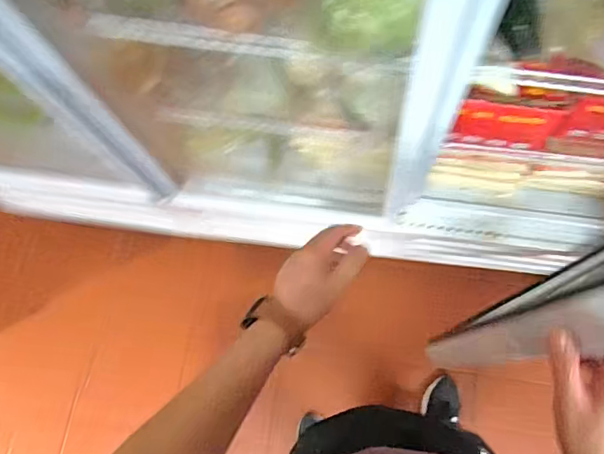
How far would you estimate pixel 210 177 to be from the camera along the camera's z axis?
4.093ft

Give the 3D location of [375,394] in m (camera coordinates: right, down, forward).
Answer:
(0.229, 0.513, 1.471)

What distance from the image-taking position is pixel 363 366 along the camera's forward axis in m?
1.491

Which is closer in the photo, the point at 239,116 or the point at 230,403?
the point at 230,403

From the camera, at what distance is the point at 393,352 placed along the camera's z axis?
1460mm

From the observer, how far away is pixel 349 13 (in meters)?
0.651

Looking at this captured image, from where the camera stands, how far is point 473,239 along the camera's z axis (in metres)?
1.249

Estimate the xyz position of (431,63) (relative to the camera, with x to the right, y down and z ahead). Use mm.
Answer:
(165, -205, 604)

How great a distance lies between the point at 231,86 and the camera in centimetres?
101.0

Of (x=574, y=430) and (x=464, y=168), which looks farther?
(x=464, y=168)

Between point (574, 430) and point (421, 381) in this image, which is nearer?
point (574, 430)

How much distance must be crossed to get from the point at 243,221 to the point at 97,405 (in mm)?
825

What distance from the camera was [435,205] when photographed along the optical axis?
1.241 metres

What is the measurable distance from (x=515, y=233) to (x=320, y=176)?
0.527 metres

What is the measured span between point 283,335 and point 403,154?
0.434 meters

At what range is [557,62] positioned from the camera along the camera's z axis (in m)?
0.727

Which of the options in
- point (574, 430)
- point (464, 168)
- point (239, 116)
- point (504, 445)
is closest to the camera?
point (574, 430)

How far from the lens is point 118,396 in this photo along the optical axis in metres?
1.648

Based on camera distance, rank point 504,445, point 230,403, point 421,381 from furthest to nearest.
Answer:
point 421,381
point 504,445
point 230,403

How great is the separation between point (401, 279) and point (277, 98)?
0.699m

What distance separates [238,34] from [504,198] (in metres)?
0.750

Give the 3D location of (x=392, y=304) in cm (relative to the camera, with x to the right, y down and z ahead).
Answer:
(28.1, 23.9, 147.0)

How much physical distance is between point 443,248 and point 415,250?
0.266 feet
